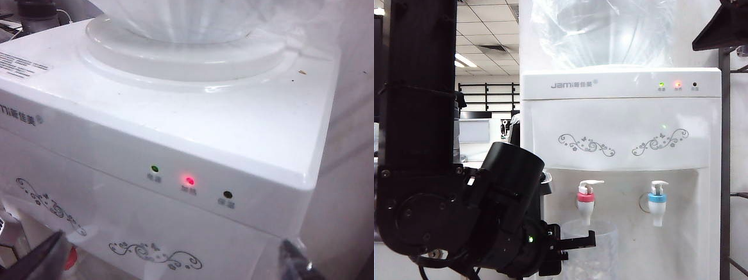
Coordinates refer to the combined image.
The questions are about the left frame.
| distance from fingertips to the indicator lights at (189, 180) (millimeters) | 77 |
